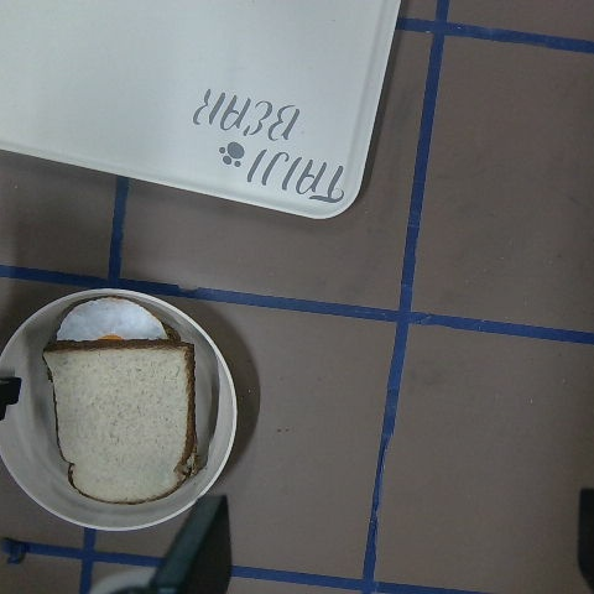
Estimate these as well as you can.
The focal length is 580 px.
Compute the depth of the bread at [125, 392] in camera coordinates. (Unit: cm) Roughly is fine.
~45 cm
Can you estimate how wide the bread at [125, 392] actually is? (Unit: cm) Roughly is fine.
~11 cm
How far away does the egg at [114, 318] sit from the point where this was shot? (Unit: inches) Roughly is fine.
~18 in
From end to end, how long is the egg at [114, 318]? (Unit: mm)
~74 mm
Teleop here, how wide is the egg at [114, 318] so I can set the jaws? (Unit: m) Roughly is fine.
~0.03 m
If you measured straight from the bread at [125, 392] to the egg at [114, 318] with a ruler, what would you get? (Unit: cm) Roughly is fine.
~6 cm
